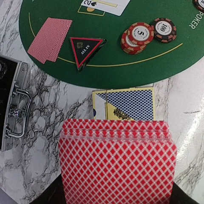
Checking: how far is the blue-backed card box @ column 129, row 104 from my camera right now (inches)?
I'd estimate 7.8 in.
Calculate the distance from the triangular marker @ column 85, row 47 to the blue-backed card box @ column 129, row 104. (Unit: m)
Around 0.116 m, point to point.
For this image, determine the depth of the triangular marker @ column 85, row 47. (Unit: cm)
The depth is 22.4 cm.
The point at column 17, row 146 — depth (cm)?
28.6 cm from the camera.
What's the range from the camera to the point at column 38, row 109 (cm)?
Its depth is about 26.5 cm.
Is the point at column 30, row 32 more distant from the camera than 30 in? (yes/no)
no
